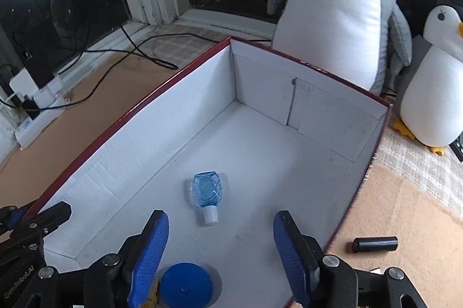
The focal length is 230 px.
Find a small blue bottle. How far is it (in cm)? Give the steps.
Location: (207, 190)
Endpoints: (202, 172), (215, 223)
Size in the image = sqrt((215 - 202)^2 + (223 - 172)^2) = 53 px
Real size ≈ 5.6 cm
Depth = focal length * real size / size in the image = 230 * 5.6 / 53 = 24.3 cm
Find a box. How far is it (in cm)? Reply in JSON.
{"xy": [289, 136], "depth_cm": 28.4}
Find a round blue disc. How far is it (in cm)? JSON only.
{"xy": [186, 286], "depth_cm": 18.7}
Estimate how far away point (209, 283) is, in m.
0.187
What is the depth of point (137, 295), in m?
0.066
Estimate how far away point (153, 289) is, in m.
0.189
